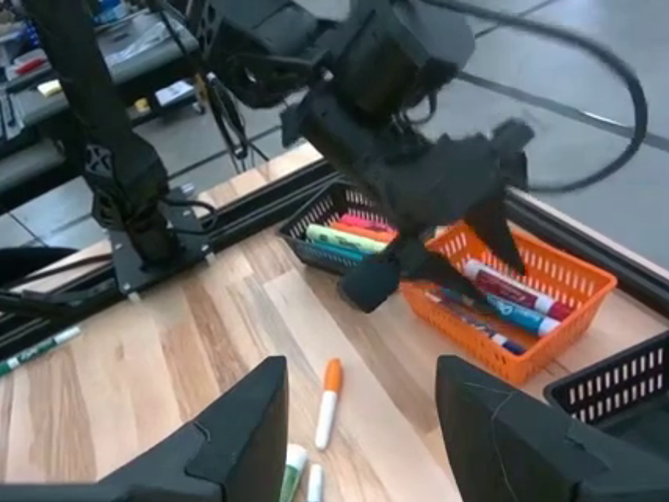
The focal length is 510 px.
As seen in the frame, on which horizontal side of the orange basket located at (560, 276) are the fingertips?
Left.
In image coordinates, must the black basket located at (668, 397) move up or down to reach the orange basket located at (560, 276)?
Up.
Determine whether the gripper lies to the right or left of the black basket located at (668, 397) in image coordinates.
Left.
